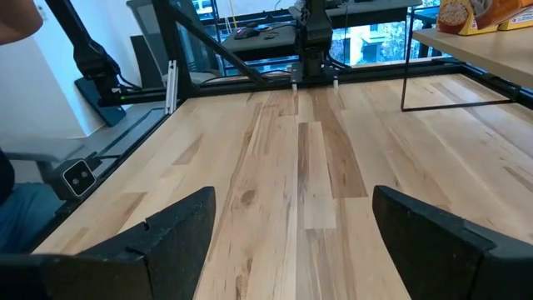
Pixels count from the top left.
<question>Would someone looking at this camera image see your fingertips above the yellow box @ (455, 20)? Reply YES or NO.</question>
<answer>NO.</answer>
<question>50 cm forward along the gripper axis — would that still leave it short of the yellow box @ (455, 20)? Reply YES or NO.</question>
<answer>NO.</answer>
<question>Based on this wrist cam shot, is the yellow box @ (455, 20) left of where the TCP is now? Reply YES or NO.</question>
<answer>NO.</answer>
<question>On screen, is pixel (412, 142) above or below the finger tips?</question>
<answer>Above.</answer>
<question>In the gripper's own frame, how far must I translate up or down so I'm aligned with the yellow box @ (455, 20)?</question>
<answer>9.5 cm up.</answer>
